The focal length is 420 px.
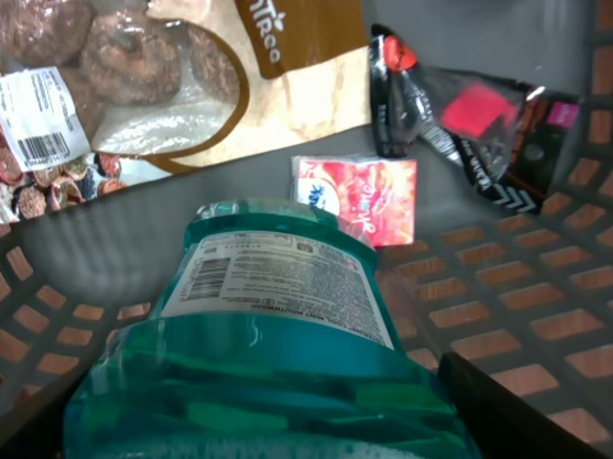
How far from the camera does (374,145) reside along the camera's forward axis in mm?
254

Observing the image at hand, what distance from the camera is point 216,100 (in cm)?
23.3

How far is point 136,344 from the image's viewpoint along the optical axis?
73 mm

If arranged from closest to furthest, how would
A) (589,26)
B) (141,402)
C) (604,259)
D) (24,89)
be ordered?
(141,402)
(24,89)
(604,259)
(589,26)

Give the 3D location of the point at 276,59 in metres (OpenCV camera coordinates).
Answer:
(-0.017, -0.092, 0.223)

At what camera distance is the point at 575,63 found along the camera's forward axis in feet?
0.865

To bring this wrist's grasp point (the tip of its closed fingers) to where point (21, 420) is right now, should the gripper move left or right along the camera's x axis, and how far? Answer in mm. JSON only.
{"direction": "left", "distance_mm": 37}

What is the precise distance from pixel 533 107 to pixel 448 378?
0.756ft

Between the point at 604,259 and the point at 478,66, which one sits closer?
the point at 604,259

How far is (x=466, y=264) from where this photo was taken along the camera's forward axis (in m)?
0.241

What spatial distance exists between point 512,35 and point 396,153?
10.4 cm

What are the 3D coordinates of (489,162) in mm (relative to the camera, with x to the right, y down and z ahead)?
(109, -40, 256)

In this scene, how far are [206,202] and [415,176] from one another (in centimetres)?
12.9

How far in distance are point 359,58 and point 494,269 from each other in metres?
0.137

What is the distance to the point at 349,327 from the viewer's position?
0.278ft

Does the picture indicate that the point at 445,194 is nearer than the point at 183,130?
No

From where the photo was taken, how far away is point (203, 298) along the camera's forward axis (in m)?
0.085

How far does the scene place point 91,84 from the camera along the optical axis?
20.8 cm

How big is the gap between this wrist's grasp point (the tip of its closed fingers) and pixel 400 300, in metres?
0.137

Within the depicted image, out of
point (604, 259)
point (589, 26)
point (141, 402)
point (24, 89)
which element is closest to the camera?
point (141, 402)

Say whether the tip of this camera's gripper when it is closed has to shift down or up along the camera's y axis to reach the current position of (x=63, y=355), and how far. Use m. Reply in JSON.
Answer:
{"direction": "down", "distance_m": 0.036}

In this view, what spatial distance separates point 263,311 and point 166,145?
7.10 inches

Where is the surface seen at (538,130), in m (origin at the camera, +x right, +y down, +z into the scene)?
(0.141, -0.061, 0.263)

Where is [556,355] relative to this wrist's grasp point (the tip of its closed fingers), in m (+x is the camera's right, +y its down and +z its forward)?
(0.108, 0.016, 0.078)

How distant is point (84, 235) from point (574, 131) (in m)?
0.320

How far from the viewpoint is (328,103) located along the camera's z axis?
243 millimetres
